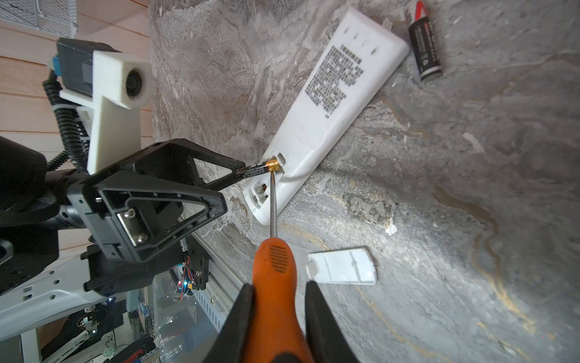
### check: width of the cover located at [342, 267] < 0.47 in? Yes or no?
no

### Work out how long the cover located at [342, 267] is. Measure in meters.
Somewhere around 0.060 m.

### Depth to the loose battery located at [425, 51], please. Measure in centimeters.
Maybe 11.4 cm.

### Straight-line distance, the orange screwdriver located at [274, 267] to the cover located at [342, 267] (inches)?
I get 3.8 in.

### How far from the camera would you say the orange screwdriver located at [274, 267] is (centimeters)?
Roughly 9.6 cm.

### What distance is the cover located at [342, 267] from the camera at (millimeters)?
Looks like 168 mm.

